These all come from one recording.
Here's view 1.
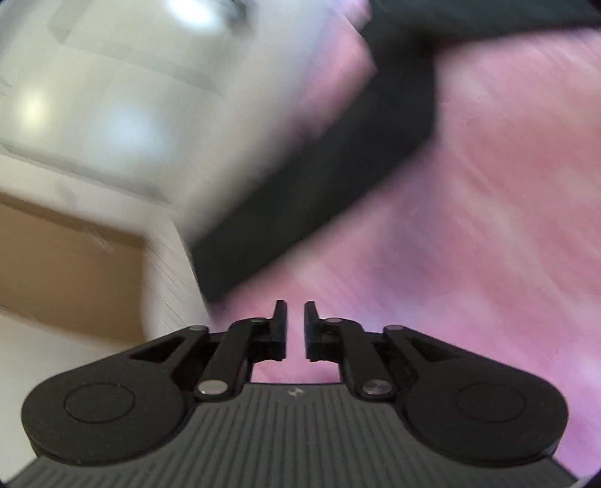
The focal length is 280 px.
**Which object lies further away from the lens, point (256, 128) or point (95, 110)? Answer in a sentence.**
Ranking point (256, 128) and point (95, 110) by depth, the farther comes out as point (95, 110).

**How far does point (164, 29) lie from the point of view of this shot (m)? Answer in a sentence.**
Relative to the camera, point (164, 29) sits at a depth of 1.35 metres.

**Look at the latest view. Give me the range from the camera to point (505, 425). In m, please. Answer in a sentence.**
The camera sees point (505, 425) at a depth of 0.04 metres.

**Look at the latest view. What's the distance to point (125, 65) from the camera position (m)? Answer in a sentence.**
From the lens, point (125, 65) is about 1.29 metres away.

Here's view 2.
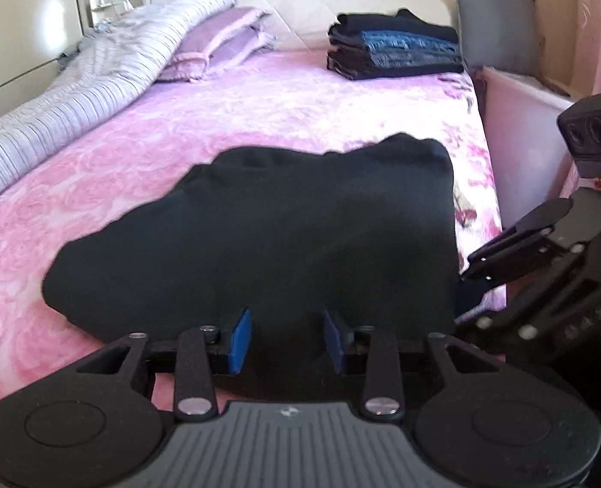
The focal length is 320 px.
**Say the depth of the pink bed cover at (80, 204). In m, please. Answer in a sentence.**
Measured from the camera, the pink bed cover at (80, 204) is 0.40 metres away.

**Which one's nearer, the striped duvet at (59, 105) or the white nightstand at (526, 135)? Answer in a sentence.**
Of the striped duvet at (59, 105) and the white nightstand at (526, 135), nearest the camera position is the striped duvet.

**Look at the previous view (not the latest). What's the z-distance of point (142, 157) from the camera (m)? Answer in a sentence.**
The camera is separated from point (142, 157) by 1.54 metres.

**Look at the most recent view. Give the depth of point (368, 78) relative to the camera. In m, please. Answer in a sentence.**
The range from the camera to point (368, 78) is 0.74 metres.

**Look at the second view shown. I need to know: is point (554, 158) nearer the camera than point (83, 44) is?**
Yep

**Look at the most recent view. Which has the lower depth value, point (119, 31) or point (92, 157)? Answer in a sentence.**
Of point (119, 31) and point (92, 157), the lower depth value goes to point (92, 157).

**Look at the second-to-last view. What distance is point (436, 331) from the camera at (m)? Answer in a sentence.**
In camera coordinates, point (436, 331) has a depth of 0.23 metres.

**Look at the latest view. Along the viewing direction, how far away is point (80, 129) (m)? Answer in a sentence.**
Looking through the camera, point (80, 129) is about 0.60 metres away.

